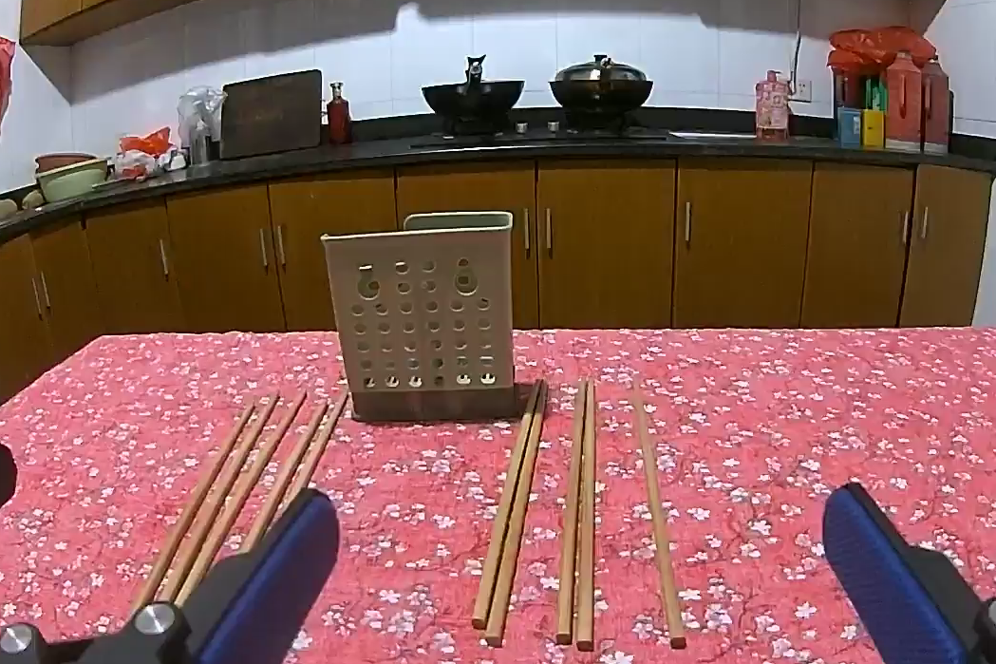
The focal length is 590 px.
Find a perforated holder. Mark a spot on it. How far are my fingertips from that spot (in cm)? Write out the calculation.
Where the fingertips would meet: pixel (588, 493), depth ≈ 12.9 cm
Perforated holder: pixel (424, 293), depth ≈ 39.6 cm
Forward = object depth - fingertip depth = 39.6 - 12.9 = 26.7 cm
Right of the fingertips ≈ -11.2 cm
Down from the fingertips ≈ -6.4 cm
Straight-line distance = √(forward² + right² + down²) = √(26.7² + (-11.2)² + (-6.4)²) = 29.7 cm
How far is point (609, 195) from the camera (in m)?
1.559
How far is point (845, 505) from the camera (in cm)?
9.9
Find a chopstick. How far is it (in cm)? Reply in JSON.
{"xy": [646, 443], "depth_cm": 39.5}
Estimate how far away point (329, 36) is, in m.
1.813
